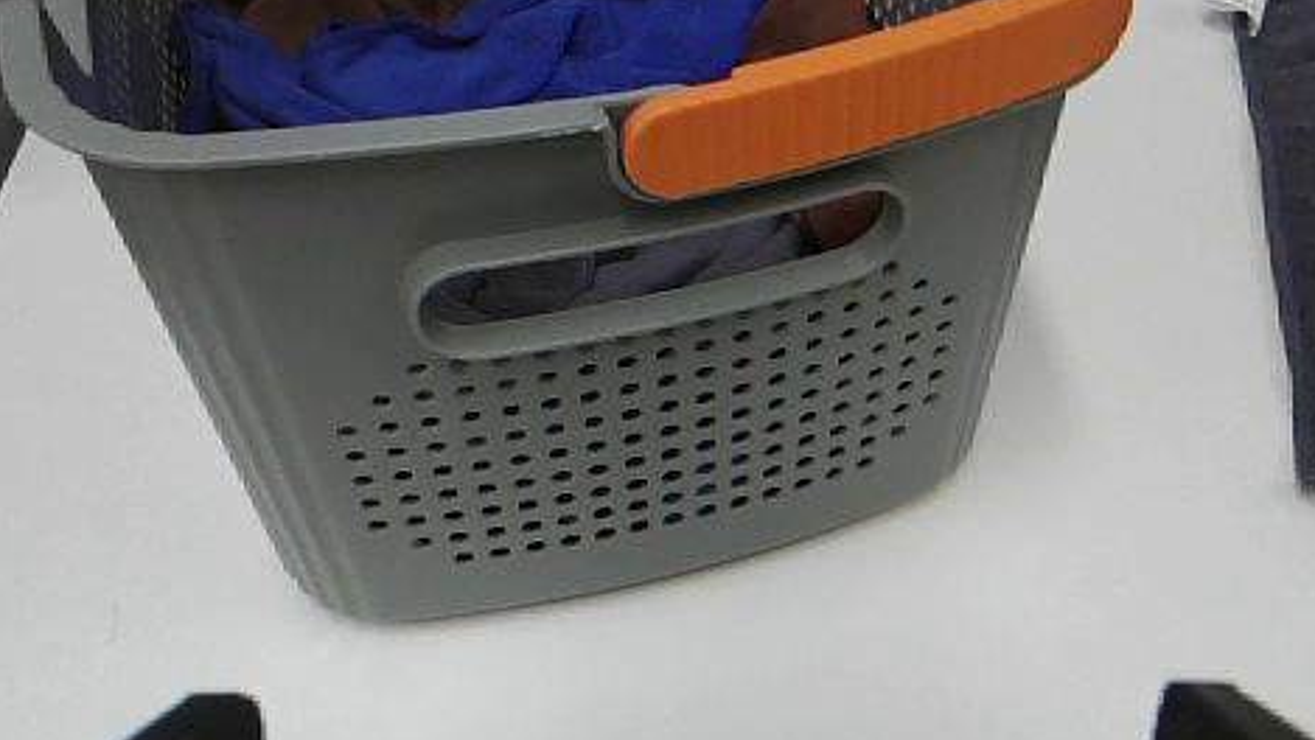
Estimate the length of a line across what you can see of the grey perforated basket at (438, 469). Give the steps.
Physical size: about 22.2 cm
Edges: (116, 215), (1030, 215)
Size in pixels = 1030 - 116 = 914 px
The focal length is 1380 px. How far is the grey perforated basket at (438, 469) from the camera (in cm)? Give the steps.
Depth = focal length * physical size / size in pixels = 1380 * 22.2 / 914 = 33.5 cm
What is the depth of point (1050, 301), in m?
0.520
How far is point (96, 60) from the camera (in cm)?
36.4
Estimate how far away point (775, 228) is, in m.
0.440
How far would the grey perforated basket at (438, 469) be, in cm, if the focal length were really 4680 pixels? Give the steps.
Depth = focal length * physical size / size in pixels = 4680 * 22.2 / 914 = 113.7 cm
